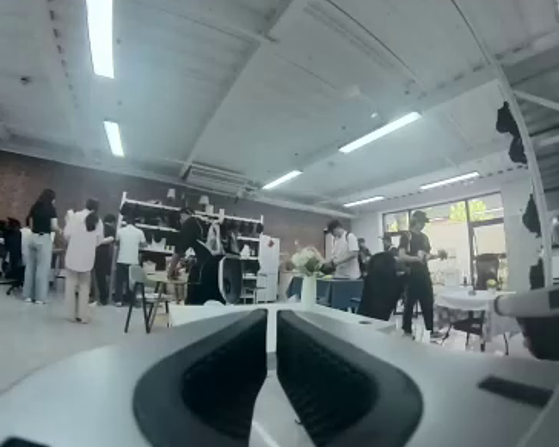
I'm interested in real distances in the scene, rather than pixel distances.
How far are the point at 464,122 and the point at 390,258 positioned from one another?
2825mm

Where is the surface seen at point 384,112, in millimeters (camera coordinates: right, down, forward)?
(1419, -1448, 2742)

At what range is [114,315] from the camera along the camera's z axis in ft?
9.18

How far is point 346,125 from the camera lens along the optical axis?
3.08 m

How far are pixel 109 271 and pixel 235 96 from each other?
11.395 ft

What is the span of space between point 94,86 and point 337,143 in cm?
361.2

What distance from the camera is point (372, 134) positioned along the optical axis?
2639mm

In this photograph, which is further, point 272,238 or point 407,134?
point 272,238

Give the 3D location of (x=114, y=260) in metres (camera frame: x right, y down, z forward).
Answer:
(-2.825, 0.691, 3.476)

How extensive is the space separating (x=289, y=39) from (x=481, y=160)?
14.219 feet

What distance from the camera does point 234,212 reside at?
17.399 feet

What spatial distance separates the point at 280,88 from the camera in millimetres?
2386

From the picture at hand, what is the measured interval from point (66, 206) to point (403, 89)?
5911 millimetres

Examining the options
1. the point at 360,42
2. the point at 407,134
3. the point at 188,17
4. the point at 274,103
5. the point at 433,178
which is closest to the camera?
the point at 188,17

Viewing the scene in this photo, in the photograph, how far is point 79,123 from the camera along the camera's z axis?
2.77 m

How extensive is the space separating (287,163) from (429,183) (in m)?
3.03

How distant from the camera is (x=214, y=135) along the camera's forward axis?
3476 millimetres

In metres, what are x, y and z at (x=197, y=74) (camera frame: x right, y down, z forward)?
(-0.890, -1.611, 2.125)

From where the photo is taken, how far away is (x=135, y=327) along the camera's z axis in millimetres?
2488

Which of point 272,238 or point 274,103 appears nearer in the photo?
point 274,103

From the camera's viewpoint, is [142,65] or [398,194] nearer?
[142,65]

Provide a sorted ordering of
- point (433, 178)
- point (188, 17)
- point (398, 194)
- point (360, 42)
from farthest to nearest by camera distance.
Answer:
1. point (398, 194)
2. point (433, 178)
3. point (360, 42)
4. point (188, 17)

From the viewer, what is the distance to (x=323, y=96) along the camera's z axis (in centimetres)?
248.2
